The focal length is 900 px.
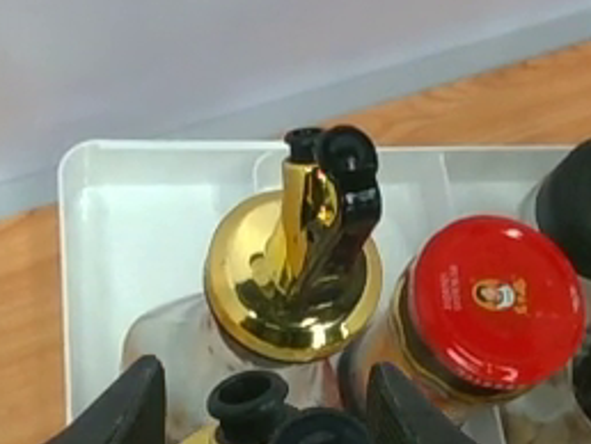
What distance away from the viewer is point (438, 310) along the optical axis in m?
0.319

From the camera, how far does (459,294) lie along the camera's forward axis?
321 millimetres

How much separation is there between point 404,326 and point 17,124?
0.221 m

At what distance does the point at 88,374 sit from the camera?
0.417 m

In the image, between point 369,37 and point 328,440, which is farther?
point 369,37

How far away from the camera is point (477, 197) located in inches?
19.85

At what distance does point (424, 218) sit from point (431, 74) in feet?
0.367

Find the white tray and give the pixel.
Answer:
[108, 204]

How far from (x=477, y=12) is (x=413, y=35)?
0.046 meters

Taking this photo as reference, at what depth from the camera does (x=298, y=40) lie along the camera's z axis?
48.4 centimetres

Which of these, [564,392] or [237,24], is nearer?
[564,392]

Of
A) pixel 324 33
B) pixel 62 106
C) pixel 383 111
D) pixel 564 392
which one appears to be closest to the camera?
pixel 564 392

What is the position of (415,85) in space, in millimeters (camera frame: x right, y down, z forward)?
(73, -83, 553)

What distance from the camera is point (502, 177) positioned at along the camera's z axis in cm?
50.7

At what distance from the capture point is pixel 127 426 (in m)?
0.112

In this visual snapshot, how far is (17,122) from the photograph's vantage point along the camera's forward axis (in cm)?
43.4

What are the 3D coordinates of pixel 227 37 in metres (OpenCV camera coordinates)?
(-0.034, -0.092, 0.451)

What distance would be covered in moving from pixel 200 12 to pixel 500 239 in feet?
0.602
